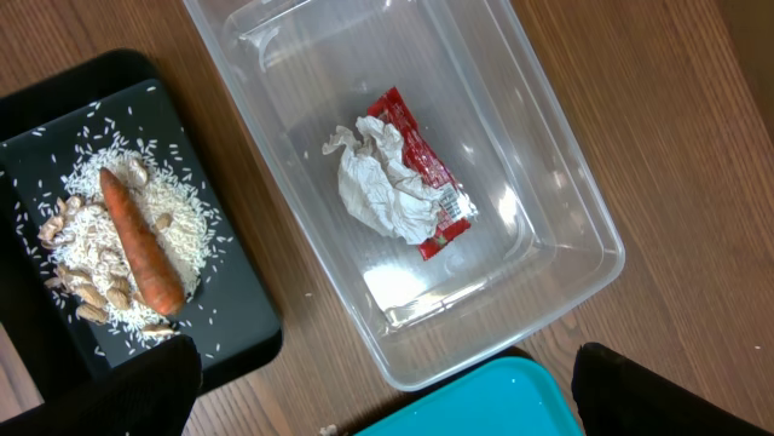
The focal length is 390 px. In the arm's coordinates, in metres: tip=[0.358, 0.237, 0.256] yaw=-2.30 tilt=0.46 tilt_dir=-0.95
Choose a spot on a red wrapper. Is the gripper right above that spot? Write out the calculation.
Red wrapper: at (388, 109)
Spot straight below the gripper: (356, 253)
Offset right in the picture ≈ 0.023 m
Offset up in the picture ≈ 0.117 m
Picture right, in the arm's axes = (cos(yaw), sin(yaw)) = (cos(-2.30), sin(-2.30)) = (-0.666, -0.746)
Picture up, in the arm's axes = (-sin(yaw), cos(yaw)) = (0.746, -0.666)
Move = offset right * picture right + offset up * picture up = 0.023 * (-0.666, -0.746) + 0.117 * (0.746, -0.666) = (0.072, -0.095) m
Target = tip + move = (0.358, 0.237) + (0.072, -0.095) = (0.430, 0.142) m
Length of the move = sqrt(0.072^2 + (-0.095)^2) = 0.119 m
Lined up (within 0.02 m)? 0.119 >= 0.02, so no
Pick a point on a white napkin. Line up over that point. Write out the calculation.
White napkin: at (391, 201)
Spot straight below the gripper: (356, 253)
Offset right in the picture ≈ 0.024 m
Offset up in the picture ≈ 0.045 m
Picture right, in the arm's axes = (cos(yaw), sin(yaw)) = (cos(-2.30), sin(-2.30)) = (-0.666, -0.746)
Picture up, in the arm's axes = (-sin(yaw), cos(yaw)) = (0.746, -0.666)
Move = offset right * picture right + offset up * picture up = 0.024 * (-0.666, -0.746) + 0.045 * (0.746, -0.666) = (0.018, -0.048) m
Target = tip + move = (0.358, 0.237) + (0.018, -0.048) = (0.376, 0.189) m
Length of the move = sqrt(0.018^2 + (-0.048)^2) = 0.051 m
Already lined up (within 0.02 m)? 0.051 >= 0.02, so no
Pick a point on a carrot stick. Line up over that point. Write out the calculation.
Carrot stick: at (157, 279)
Spot straight below the gripper: (356, 253)
Offset right in the picture ≈ -0.160 m
Offset up in the picture ≈ -0.017 m
Picture right, in the arm's axes = (cos(yaw), sin(yaw)) = (cos(-2.30), sin(-2.30)) = (-0.666, -0.746)
Picture up, in the arm's axes = (-sin(yaw), cos(yaw)) = (0.746, -0.666)
Move = offset right * picture right + offset up * picture up = -0.160 * (-0.666, -0.746) + (-0.017) * (0.746, -0.666) = (0.094, 0.131) m
Target = tip + move = (0.358, 0.237) + (0.094, 0.131) = (0.452, 0.368) m
Length of the move = sqrt(0.094^2 + 0.131^2) = 0.161 m
Already lined up (within 0.02 m)? 0.161 >= 0.02, so no
